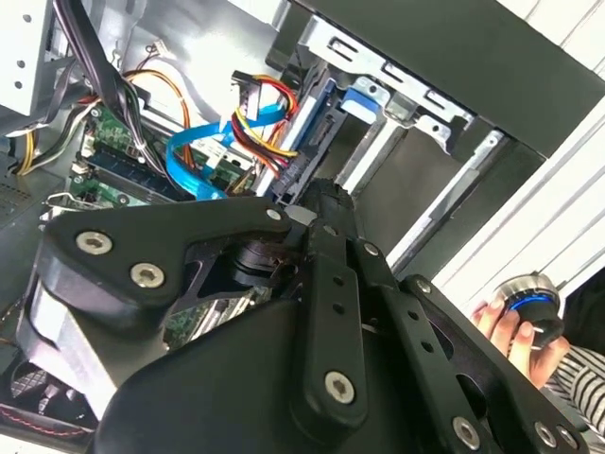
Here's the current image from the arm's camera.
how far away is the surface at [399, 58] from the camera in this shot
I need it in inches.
About 5.8 inches
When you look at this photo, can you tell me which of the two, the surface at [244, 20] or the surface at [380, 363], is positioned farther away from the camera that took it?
The surface at [244, 20]
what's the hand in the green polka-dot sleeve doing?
The sleeve is actually black and white striped, and the hand is holding a round knob-like device with a blue light.
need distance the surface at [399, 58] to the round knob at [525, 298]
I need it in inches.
About 14.2 inches
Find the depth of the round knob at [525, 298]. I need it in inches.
About 15.9 inches
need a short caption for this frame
Robot gripper over an open computer case
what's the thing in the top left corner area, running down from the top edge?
It's a thick bundle of dark cables.
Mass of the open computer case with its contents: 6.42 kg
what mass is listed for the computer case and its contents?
It's listed at 6.42 kg.
